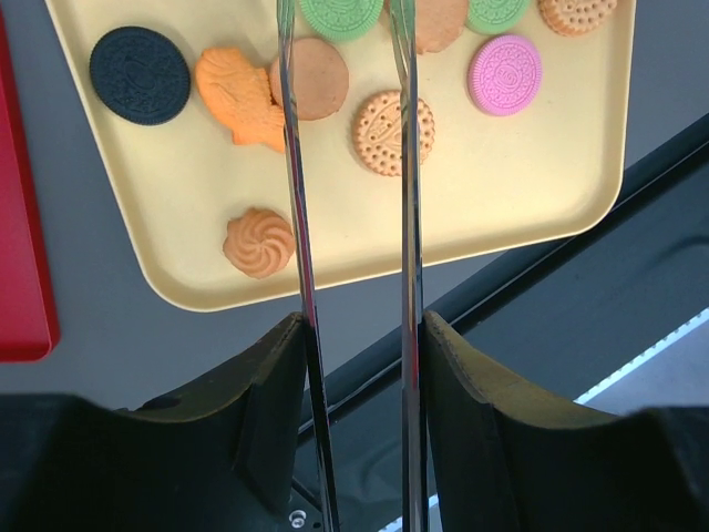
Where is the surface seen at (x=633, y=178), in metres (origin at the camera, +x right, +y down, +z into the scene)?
(0.197, -0.063, 0.310)

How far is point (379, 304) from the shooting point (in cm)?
29.8

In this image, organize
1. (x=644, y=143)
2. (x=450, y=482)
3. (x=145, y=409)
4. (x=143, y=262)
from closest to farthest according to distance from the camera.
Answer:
(x=145, y=409), (x=450, y=482), (x=143, y=262), (x=644, y=143)

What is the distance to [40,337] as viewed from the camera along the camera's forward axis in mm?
259

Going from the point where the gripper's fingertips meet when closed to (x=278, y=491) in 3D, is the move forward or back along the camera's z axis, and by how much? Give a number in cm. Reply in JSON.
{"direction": "back", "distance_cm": 4.7}

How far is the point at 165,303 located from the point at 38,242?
0.247ft

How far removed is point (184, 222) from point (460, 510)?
0.220m

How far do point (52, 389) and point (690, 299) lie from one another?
0.472 meters

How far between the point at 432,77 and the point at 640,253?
20.9 cm

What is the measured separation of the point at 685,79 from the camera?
0.284 m

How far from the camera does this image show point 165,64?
0.701 feet

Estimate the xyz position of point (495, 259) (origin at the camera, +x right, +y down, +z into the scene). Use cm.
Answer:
(9.8, -0.5, 31.2)

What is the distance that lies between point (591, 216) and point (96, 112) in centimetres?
30.6

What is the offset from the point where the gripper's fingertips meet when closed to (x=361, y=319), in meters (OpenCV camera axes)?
(0.000, 0.018, 0.151)

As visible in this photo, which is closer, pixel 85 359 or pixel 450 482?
pixel 450 482

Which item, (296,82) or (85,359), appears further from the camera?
(85,359)

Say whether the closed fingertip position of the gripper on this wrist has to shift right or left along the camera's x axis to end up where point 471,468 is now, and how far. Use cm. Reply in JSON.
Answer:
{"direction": "right", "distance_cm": 1.9}

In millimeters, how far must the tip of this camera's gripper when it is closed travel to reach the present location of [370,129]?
136

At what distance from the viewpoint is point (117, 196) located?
0.231 m

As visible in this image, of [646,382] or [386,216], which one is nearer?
[386,216]

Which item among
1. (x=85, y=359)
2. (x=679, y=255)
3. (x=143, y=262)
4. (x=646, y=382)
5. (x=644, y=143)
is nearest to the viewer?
(x=143, y=262)

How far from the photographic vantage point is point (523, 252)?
314mm

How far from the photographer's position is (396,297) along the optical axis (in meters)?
0.299

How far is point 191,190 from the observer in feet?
0.814

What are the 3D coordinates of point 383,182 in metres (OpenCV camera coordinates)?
(0.015, -0.052, 0.268)

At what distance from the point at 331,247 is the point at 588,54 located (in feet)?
0.649

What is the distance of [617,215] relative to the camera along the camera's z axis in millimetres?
316
